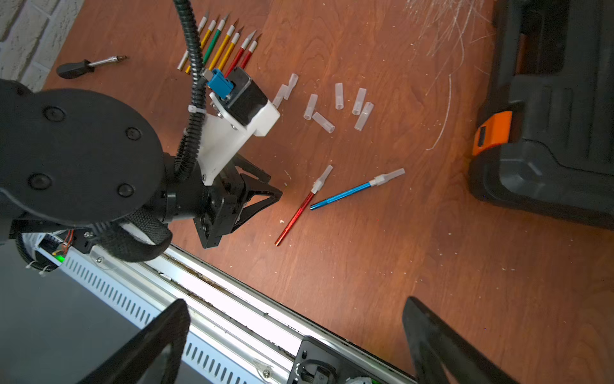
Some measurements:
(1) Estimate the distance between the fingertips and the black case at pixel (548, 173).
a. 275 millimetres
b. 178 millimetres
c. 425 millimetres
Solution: a. 275 millimetres
